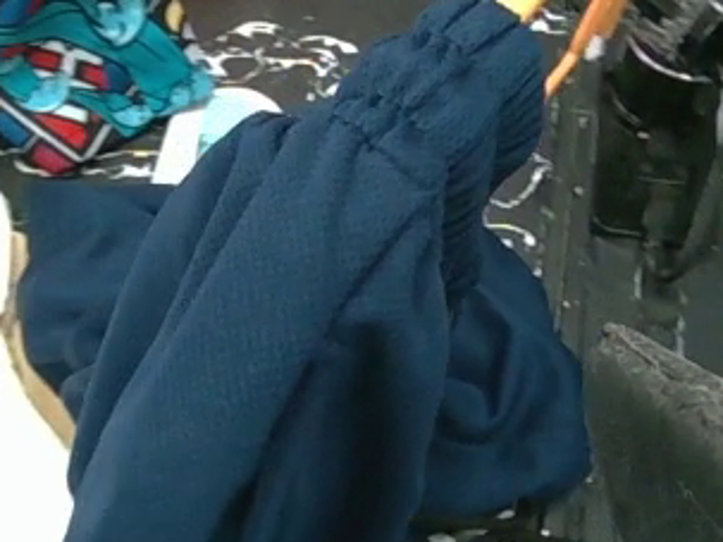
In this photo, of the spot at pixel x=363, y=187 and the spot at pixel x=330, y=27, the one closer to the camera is the spot at pixel x=363, y=187.
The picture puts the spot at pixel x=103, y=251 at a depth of 485 millimetres.
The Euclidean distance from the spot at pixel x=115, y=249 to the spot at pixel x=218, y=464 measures 334 millimetres.
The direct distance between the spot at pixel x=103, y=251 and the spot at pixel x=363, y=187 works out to 333 millimetres.
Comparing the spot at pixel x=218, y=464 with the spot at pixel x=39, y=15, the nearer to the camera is the spot at pixel x=218, y=464.
